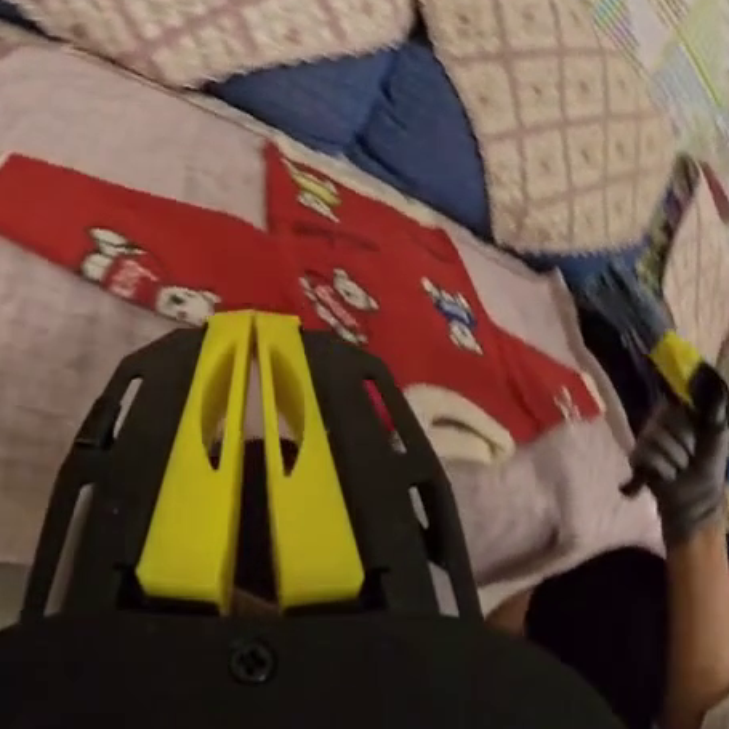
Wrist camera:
Between the surface at (434, 316) and the surface at (559, 282), how much farther out is the latter? Answer in a sentence.
=> The depth gap between the surface at (434, 316) and the farther surface at (559, 282) is 49.3 centimetres.
Please tell me the depth of the surface at (319, 584) as seen from the camera. Answer in a sentence.
=> Relative to the camera, the surface at (319, 584) sits at a depth of 6.6 centimetres.
Estimate the distance between the camera and the surface at (244, 5). Answer in a sentence.
=> The depth at the surface at (244, 5) is 59.7 centimetres.
Tell me how far into the scene the surface at (420, 162) sits, measured from the camera. Answer in a sentence.
=> The distance between the lens and the surface at (420, 162) is 95.3 centimetres.
Which would the camera see as farther away: the surface at (140, 221) or the surface at (612, 207)? Answer in a sentence.
=> Seen from the camera, of the surface at (140, 221) and the surface at (612, 207) the further one is the surface at (612, 207).
If you stretched a string from the surface at (244, 5) straight to the surface at (140, 221), how long would it be? Answer in a sentence.
=> The distance from the surface at (244, 5) to the surface at (140, 221) is 50.8 centimetres.
